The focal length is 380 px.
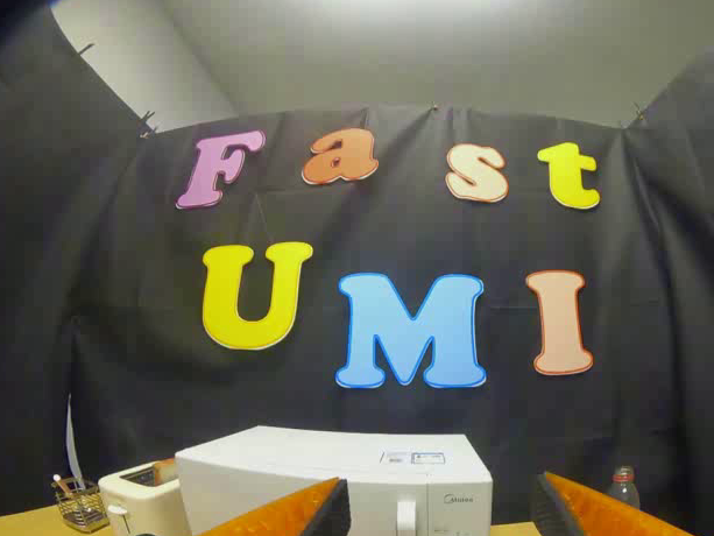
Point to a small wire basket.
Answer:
(82,501)

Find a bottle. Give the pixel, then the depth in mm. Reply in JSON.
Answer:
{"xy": [623, 488], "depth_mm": 303}

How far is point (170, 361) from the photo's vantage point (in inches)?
34.77

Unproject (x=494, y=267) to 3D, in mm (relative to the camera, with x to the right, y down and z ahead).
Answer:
(323, -7, 864)

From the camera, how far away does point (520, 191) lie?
94.4 centimetres

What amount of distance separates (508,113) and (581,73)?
1.025 meters

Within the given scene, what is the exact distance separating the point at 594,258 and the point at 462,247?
0.342 metres

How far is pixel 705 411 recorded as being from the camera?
0.489m

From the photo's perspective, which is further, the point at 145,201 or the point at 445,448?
the point at 145,201

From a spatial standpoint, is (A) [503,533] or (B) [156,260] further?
(B) [156,260]

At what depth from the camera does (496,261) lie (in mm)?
869

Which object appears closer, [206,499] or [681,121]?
[206,499]

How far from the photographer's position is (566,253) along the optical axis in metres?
0.847

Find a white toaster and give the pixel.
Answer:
[138,501]

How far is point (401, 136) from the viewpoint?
1061 mm

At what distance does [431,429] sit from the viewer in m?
0.740

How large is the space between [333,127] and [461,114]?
1.298 ft

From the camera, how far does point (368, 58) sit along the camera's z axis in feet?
6.134

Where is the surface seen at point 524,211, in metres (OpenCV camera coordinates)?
(0.423, -0.182, 0.915)

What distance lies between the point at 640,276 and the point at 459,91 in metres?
1.511
